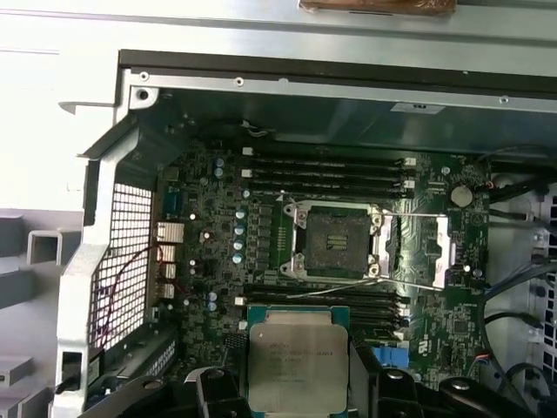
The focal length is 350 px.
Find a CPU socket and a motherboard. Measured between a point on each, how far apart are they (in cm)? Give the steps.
CPU socket: pixel (341, 239), depth ≈ 32.3 cm
Motherboard: pixel (283, 222), depth ≈ 32.5 cm
Gap in the image plane ≈ 5.6 cm
Depth gap = 32.5 - 32.3 = 0.2 cm
Distance = sqrt(gap in the image plane^2 + depth gap^2) = sqrt(5.6^2 + 0.2^2) = 5.6 cm
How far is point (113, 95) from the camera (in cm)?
17.7
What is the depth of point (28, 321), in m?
0.339
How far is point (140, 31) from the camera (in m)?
0.353
